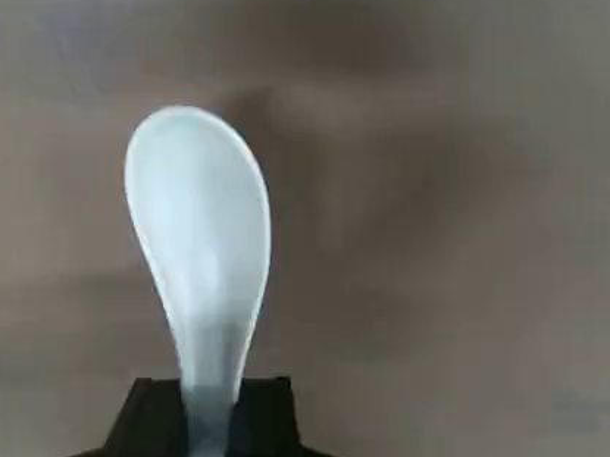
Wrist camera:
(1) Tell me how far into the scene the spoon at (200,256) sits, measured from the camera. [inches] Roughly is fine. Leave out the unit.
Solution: 6
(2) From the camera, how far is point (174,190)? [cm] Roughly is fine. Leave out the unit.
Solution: 14
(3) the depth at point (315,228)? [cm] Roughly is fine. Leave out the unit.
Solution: 19
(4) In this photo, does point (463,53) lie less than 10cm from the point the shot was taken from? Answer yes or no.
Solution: no
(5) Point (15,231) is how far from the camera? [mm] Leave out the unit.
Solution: 191
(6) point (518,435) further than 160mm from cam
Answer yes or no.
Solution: yes
